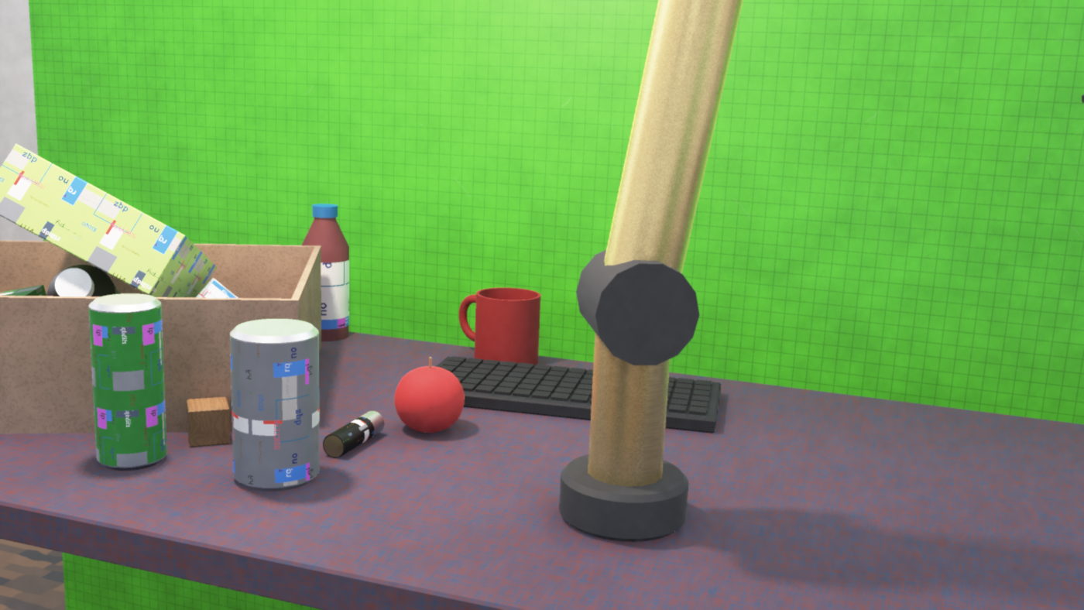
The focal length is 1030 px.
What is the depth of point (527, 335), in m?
1.150
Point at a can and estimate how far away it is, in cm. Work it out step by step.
Position in the image: (275, 403)
Edges: (274, 319), (275, 490)
Size in pixels = sqrt((275 - 274)^2 + (490 - 319)^2) = 171 px
Real size: about 13.0 cm
Distance from the camera = focal length * real size / size in pixels = 1030 * 13.0 / 171 = 78.3 cm
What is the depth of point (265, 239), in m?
1.548
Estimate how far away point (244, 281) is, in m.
1.181
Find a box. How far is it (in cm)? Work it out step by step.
Position in the image: (100, 228)
Edges: (85, 260), (117, 200)
Size in pixels = sqrt((117 - 85)^2 + (260 - 200)^2) = 68 px
Real size: about 6.0 cm
Distance from the camera = focal length * real size / size in pixels = 1030 * 6.0 / 68 = 90.9 cm
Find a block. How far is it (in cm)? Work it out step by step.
Position in the image: (208, 422)
Edges: (207, 398), (210, 445)
Size in pixels = sqrt((210 - 207)^2 + (445 - 398)^2) = 47 px
Real size: about 4.0 cm
Distance from the camera = focal length * real size / size in pixels = 1030 * 4.0 / 47 = 87.7 cm
